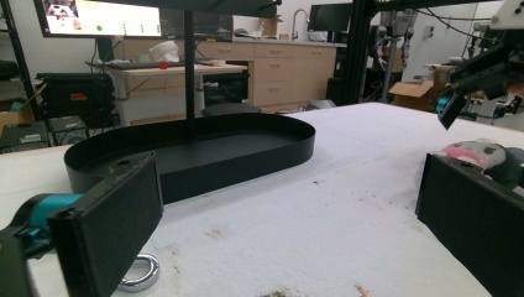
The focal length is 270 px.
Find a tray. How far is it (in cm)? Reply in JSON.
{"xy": [204, 151], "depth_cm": 35.1}
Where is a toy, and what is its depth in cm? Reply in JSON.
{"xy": [478, 156], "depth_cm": 23.7}
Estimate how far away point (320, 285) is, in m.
0.159
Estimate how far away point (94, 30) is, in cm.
141.3
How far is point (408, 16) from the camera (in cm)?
317.6
